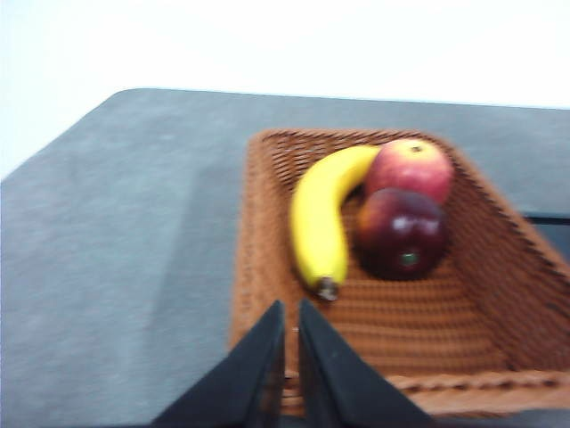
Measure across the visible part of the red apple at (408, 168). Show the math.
Actual size ≈ 6.5 cm
Endpoints: (371, 165), (452, 173)
Apparent size = sqrt((452 - 371)^2 + (173 - 165)^2) = 81 px
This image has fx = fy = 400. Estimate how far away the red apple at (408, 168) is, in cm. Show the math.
Depth = focal length * actual size / apparent size = 400 * 6.5 / 81 = 32.1 cm
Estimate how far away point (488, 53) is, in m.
0.67
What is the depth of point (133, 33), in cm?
64.5
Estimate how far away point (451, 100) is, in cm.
71.8
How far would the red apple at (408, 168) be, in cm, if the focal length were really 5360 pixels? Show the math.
Depth = focal length * actual size / apparent size = 5360 * 6.5 / 81 = 430.1 cm
